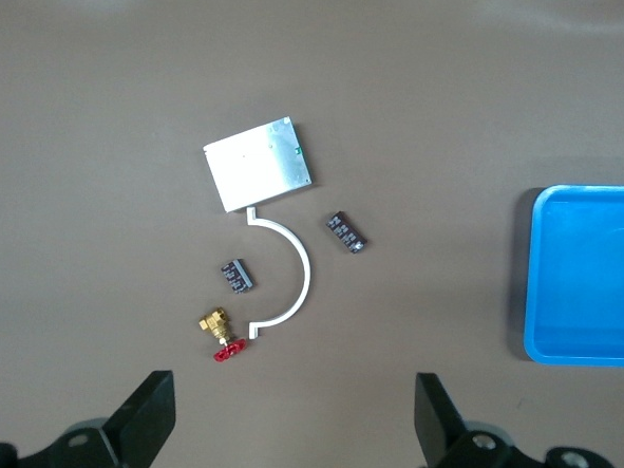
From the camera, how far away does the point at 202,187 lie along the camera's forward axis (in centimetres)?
62.3

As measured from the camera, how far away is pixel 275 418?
2.121 feet

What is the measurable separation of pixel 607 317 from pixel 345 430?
0.438m

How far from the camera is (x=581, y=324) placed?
60.9cm

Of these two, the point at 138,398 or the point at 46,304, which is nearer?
the point at 138,398

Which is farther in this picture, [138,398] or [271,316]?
[271,316]

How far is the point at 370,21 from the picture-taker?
59.3cm

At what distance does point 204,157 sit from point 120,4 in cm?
25.4

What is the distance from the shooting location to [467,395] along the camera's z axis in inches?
24.75

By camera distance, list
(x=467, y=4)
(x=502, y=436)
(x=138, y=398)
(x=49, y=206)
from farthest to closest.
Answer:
(x=49, y=206)
(x=467, y=4)
(x=138, y=398)
(x=502, y=436)

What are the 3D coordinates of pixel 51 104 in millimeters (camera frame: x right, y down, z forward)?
(-394, -196, 624)

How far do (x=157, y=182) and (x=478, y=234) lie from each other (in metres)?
0.491

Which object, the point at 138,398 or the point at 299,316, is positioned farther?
the point at 299,316

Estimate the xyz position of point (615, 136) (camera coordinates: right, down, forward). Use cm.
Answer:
(44.5, -14.3, 58.9)

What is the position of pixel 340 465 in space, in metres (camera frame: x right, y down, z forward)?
(0.046, 0.372, 0.647)

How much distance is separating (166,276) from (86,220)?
0.494 ft

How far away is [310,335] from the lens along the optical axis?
63.3cm

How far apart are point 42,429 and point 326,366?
1.563ft

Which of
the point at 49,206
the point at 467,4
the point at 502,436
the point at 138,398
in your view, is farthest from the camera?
the point at 49,206

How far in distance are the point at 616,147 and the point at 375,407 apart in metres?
0.532

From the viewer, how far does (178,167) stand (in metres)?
0.622

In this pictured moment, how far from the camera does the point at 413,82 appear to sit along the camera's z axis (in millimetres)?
597

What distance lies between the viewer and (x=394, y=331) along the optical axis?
2.056ft
